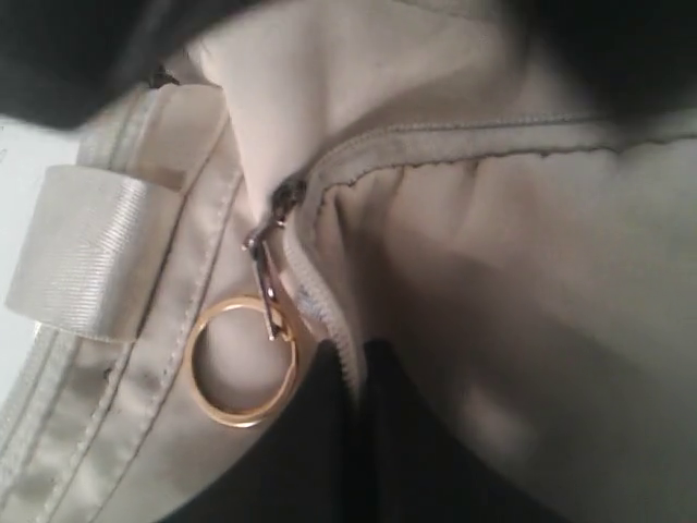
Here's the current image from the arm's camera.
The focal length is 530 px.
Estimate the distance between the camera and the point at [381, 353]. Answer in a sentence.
I'd estimate 4.2 in.
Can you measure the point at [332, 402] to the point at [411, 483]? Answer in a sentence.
They're about 1.0 in apart.
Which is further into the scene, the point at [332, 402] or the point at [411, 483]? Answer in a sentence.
The farther one is the point at [332, 402].
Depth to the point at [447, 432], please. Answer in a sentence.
I'd say 3.2 in.
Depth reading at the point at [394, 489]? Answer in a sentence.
It's 2.6 in away.
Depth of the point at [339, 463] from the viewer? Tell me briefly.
Around 2.9 in.
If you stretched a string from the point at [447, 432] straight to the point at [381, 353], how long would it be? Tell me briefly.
1.1 in
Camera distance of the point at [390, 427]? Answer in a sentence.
I'd say 3.2 in.
